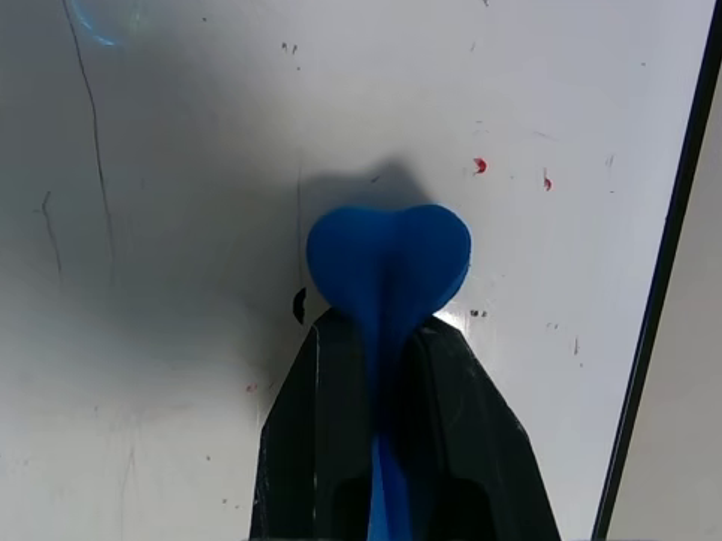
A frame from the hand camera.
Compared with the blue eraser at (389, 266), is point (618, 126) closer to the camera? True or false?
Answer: False
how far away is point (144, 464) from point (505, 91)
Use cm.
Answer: About 12.2 centimetres
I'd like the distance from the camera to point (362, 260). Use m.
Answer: About 0.116 metres
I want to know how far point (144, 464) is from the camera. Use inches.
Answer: About 5.4 inches
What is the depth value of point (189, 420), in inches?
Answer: About 5.4 inches
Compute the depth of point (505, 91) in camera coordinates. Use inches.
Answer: About 5.4 inches
